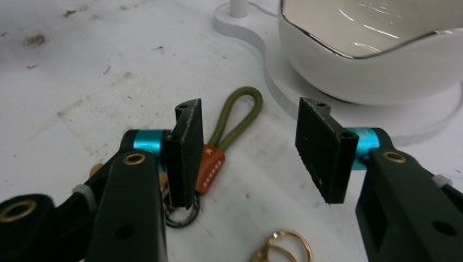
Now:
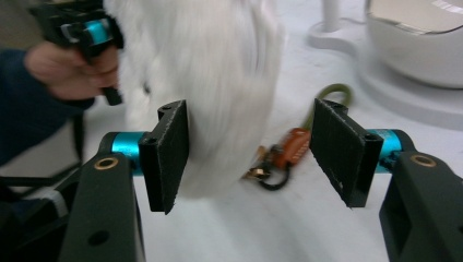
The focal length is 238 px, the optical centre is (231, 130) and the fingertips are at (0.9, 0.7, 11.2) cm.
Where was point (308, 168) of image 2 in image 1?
[219, 195]
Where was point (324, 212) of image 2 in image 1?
[239, 250]
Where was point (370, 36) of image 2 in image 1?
[280, 34]
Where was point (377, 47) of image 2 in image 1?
[286, 48]
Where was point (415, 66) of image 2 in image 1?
[319, 76]
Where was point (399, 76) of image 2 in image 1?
[302, 81]
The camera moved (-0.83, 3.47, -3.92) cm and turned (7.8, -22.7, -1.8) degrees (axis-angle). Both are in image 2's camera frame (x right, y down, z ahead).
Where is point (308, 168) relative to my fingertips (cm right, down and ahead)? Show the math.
Same point in image 1: (219, 195)
Lens distortion: small
Corrected for the turn = (219, 195) rotated by (-7.8, 22.7, 1.8) degrees = (316, 238)
Shift in y = 238 − 168 = 70 px
Pixels from centre = 238 − 130 = 108 px
Depth = (focal length × move down − pixels from centre × move ahead) ÷ shift = (238 × 3.47 − 108 × (-3.92)) ÷ 70 = (825.86 − (-423.36)) ÷ 70 = 1249.22 ÷ 70 = 17.8 cm
Right of the camera = (x − centre x) × depth ÷ focal length = (308 − 231) × 17.8 ÷ 238 = 5.8 cm
Down from the camera = (y − centre y) × depth ÷ focal length = (168 − 130) × 17.8 ÷ 238 = 2.8 cm
Offset = (right, down, depth) − fingertips = (5.8, 2.8, 17.8) − (0.9, 0.7, 11.2) = (4.9, 2.1, 6.6) cm
Between the fingers? no
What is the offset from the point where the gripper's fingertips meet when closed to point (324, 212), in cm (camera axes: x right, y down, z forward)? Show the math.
Same point in image 1: (239, 250)
Lens distortion: small
Corrected for the turn = (239, 250) rotated by (-7.8, 22.7, 1.8) degrees = (340, 311)
Shift in y = 311 − 212 = 99 px
Pixels from centre = 311 − 130 = 181 px
Depth = (focal length × move down − pixels from centre × move ahead) ÷ shift = (238 × 3.47 − 181 × (-3.92)) ÷ 99 = (825.86 − (-709.52)) ÷ 99 = 1535.38 ÷ 99 = 15.5 cm
Right of the camera = (x − centre x) × depth ÷ focal length = (324 − 231) × 15.5 ÷ 238 = 6.1 cm
Down from the camera = (y − centre y) × depth ÷ focal length = (212 − 130) × 15.5 ÷ 238 = 5.3 cm
Offset = (right, down, depth) − fingertips = (6.1, 5.3, 15.5) − (0.9, 0.7, 11.2) = (5.2, 4.6, 4.3) cm
Between the fingers? no
